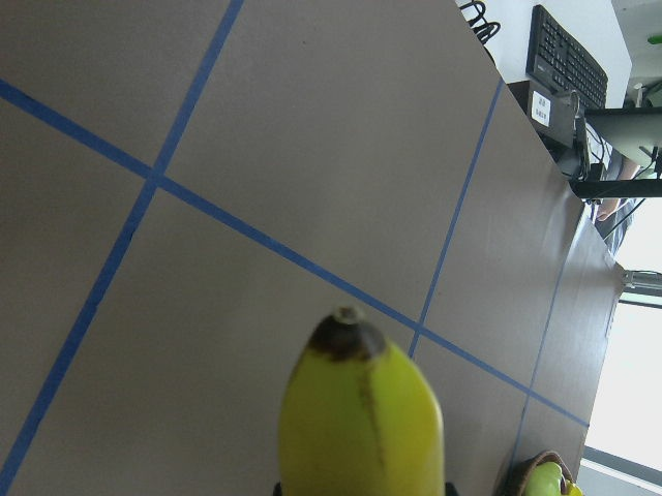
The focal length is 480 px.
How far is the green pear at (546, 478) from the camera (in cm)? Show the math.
Real size: about 5.7 cm
Endpoints: (529, 478), (561, 478)
Apparent size = 561 - 529 = 32 px
Distance = focal length * real size / apparent size = 480 * 5.7 / 32 = 85.5 cm
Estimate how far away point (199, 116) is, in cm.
38.6
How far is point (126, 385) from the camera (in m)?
0.364
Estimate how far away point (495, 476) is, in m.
0.818
